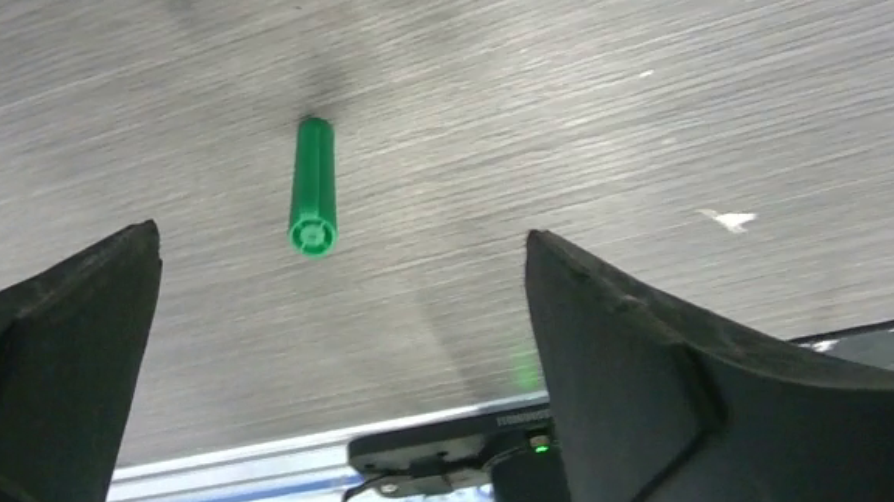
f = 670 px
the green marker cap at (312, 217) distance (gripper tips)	1.9 cm.
